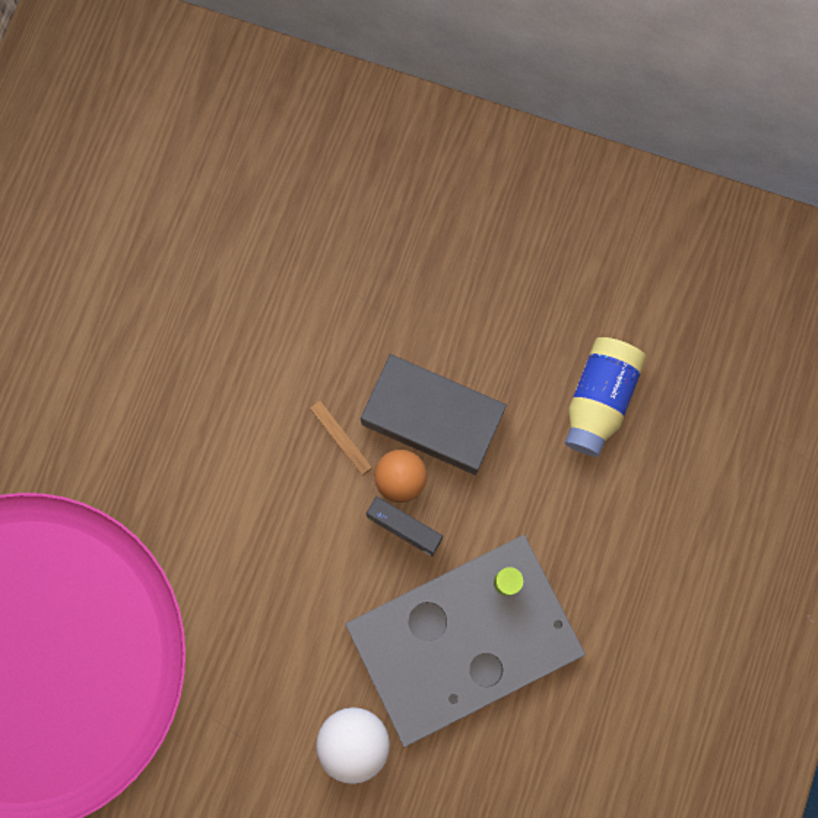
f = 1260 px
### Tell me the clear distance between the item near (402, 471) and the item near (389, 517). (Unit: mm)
Around 5 millimetres

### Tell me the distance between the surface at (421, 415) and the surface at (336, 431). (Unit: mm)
Around 76 millimetres

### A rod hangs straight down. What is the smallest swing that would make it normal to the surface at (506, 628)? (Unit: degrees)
Around 0°

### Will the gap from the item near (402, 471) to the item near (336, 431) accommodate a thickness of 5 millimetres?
Yes

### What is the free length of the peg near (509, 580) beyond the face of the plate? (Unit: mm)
Around 35 millimetres

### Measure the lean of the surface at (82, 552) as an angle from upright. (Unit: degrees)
Around 90°

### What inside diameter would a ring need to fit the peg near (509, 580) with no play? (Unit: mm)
Around 21 millimetres

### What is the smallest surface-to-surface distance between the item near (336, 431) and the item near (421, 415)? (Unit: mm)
Around 15 millimetres

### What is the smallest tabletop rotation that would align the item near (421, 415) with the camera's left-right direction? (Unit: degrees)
Around 24°

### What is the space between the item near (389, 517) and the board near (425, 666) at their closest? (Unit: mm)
Around 17 millimetres

